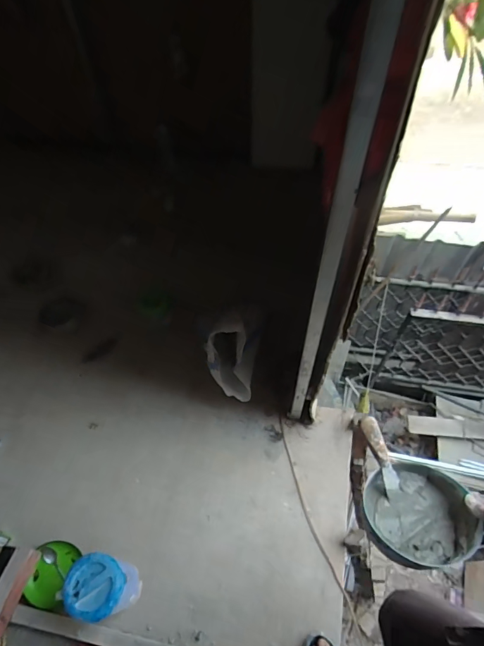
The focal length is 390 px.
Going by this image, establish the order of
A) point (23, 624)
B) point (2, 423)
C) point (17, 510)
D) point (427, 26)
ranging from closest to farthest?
1. point (427, 26)
2. point (23, 624)
3. point (17, 510)
4. point (2, 423)

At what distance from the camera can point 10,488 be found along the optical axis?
1.287 m

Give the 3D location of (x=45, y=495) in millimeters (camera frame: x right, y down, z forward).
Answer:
(-688, 608, 1266)

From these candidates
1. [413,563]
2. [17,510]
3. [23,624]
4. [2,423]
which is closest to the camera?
[413,563]

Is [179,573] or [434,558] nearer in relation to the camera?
[434,558]

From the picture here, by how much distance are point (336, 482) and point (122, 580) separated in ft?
2.489

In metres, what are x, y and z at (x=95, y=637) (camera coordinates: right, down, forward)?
(-0.420, 0.903, 0.982)

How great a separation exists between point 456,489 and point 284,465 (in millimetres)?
777

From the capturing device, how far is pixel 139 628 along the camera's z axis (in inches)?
40.00

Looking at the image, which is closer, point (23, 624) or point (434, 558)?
point (434, 558)

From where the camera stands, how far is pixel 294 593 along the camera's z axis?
3.621 feet

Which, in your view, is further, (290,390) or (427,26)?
(290,390)

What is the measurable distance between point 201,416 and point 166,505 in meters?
0.349

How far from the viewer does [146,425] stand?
4.814ft

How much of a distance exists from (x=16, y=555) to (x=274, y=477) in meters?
0.860

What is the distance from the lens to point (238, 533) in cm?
121.7

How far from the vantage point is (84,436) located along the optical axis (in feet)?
4.675

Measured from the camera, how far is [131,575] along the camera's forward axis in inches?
44.13

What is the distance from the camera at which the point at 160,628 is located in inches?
40.51

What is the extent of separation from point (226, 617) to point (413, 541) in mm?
799

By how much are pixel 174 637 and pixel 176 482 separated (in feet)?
1.539

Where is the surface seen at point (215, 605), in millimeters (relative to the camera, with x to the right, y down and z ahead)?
(-81, 877, 1092)

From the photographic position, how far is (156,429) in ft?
4.792
